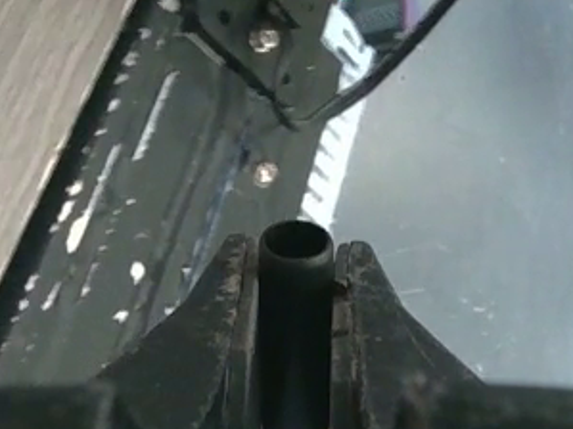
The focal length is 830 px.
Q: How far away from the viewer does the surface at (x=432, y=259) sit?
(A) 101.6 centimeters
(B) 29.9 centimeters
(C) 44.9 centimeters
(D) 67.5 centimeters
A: (C)
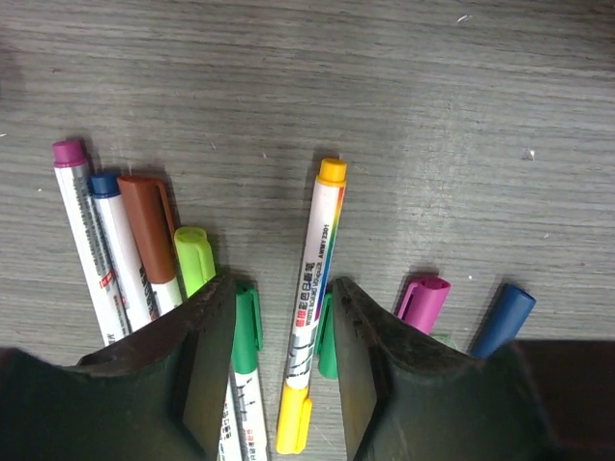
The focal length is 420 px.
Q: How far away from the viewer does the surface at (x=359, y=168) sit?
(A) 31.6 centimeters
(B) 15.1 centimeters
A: (B)
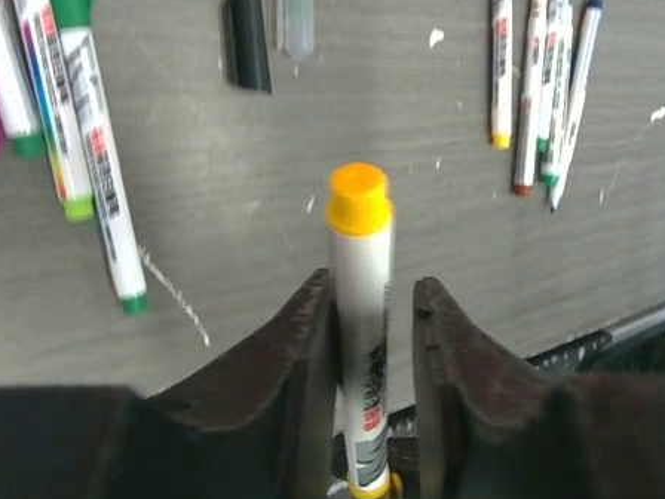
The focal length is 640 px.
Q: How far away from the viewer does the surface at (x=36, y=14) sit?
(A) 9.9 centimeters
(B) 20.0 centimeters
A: (B)
